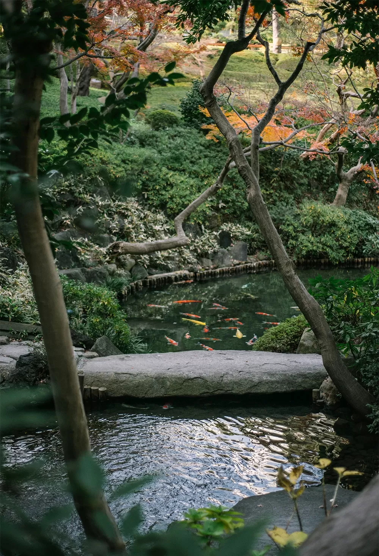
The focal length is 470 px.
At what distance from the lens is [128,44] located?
11.1 meters

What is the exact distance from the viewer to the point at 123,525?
2.21 ft

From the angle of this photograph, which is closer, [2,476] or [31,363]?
[2,476]

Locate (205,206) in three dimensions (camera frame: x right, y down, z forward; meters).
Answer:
(0.50, -2.18, 14.41)

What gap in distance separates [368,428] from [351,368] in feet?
2.48

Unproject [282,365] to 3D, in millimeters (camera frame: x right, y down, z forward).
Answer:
(1035, 971, 5270)

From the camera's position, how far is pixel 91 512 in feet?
2.84

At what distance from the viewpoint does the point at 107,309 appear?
696 centimetres

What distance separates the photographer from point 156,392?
5.04 metres

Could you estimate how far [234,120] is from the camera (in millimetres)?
14602

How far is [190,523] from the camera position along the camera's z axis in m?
1.56

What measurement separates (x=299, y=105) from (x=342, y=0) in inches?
411

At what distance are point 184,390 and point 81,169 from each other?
13.0ft

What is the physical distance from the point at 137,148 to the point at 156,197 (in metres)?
1.90

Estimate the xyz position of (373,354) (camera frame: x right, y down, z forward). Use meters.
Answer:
(1.63, 0.68, 4.21)

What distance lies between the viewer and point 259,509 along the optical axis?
2877mm

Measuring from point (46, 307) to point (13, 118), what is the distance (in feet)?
1.47

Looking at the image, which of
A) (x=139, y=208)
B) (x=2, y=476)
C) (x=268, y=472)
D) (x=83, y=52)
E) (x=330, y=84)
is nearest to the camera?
(x=2, y=476)

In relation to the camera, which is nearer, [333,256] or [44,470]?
[44,470]

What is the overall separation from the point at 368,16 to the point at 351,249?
1312 centimetres

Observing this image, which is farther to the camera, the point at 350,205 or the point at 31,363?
the point at 350,205

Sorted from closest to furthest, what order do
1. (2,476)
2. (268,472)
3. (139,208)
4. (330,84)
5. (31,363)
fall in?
(2,476), (268,472), (31,363), (139,208), (330,84)

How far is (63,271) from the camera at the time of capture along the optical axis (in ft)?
30.6
